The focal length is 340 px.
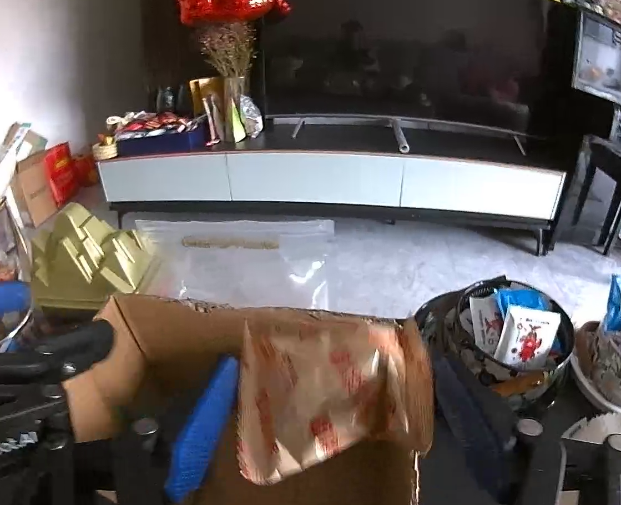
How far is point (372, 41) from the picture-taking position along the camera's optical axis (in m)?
1.17

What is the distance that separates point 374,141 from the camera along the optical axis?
1.24m

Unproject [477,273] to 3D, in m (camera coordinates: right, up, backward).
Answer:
(0.626, -0.075, -1.178)

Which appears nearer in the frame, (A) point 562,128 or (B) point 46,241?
(B) point 46,241

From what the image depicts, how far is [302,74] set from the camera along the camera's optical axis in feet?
4.21

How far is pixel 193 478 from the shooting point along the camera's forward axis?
2.95 inches

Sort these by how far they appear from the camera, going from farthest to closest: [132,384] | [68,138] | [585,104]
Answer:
1. [68,138]
2. [585,104]
3. [132,384]

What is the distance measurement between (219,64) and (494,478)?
1510mm

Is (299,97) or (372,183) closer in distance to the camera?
(372,183)

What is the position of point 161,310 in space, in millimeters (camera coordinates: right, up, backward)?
(-121, -46, -254)

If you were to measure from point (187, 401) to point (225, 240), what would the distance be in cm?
23.5

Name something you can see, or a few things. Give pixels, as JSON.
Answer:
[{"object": "tan biscuit bag", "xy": [327, 393]}]

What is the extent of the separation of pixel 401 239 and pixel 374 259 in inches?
7.43

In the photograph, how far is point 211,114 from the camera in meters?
1.27

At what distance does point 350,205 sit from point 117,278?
1039mm

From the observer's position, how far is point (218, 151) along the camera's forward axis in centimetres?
122.5

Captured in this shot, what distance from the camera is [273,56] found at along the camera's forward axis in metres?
1.25

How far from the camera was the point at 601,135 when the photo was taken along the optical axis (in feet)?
2.73
